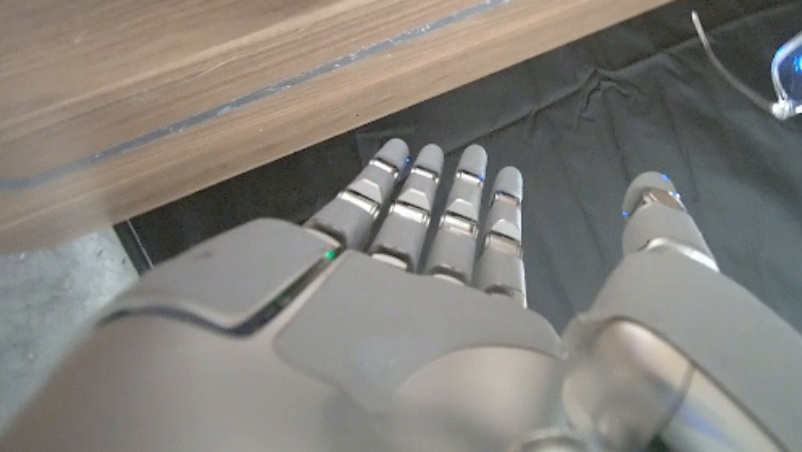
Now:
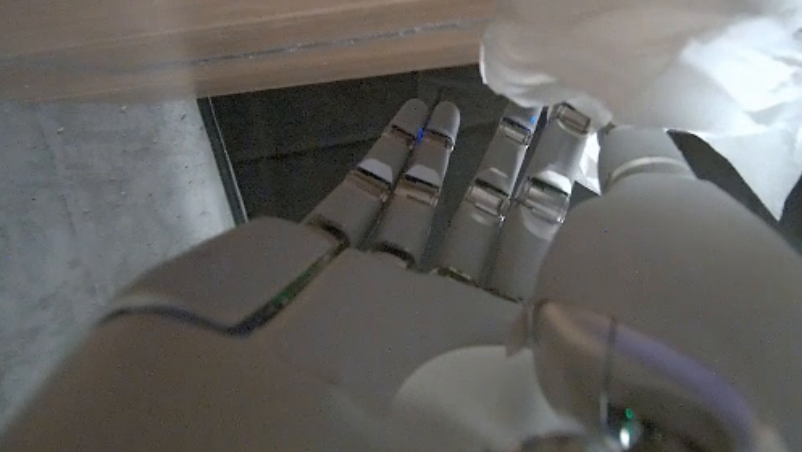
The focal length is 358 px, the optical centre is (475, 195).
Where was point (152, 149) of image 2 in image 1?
[64, 295]
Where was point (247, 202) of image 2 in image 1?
hidden
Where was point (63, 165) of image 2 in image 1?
out of view
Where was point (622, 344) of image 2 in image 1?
moved
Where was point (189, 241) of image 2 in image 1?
hidden
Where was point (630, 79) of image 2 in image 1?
out of view
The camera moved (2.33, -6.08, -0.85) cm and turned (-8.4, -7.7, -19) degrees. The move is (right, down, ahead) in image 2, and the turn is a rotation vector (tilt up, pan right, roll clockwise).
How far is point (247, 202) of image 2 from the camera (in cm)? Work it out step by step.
Same point in image 1: hidden, so can't triangulate
Depth by eye ≈ 64.9 cm
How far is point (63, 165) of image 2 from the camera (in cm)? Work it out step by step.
Same point in image 1: out of view, so can't triangulate
Depth by eye ≈ 45.6 cm
